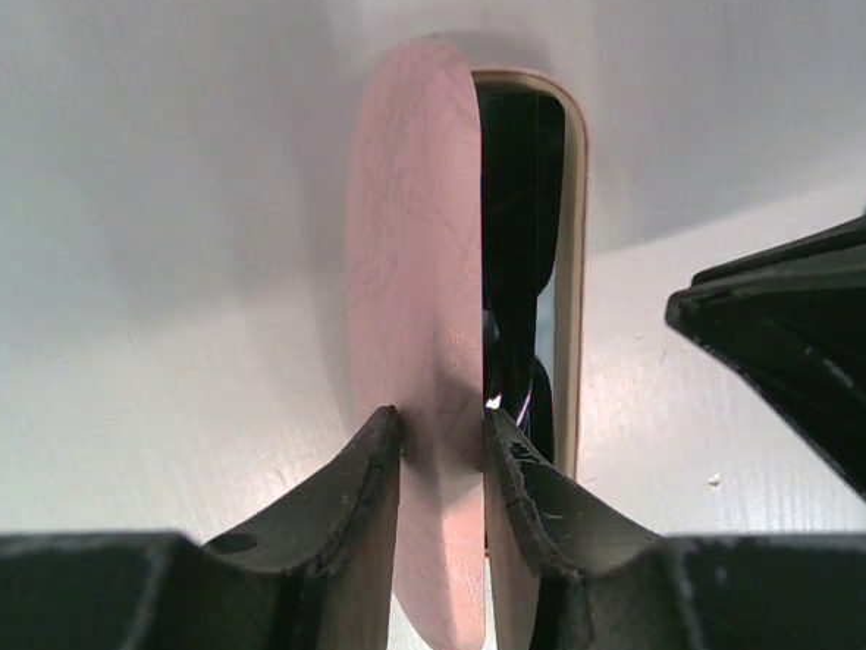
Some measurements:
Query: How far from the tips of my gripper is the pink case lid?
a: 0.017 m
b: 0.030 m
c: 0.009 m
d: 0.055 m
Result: b
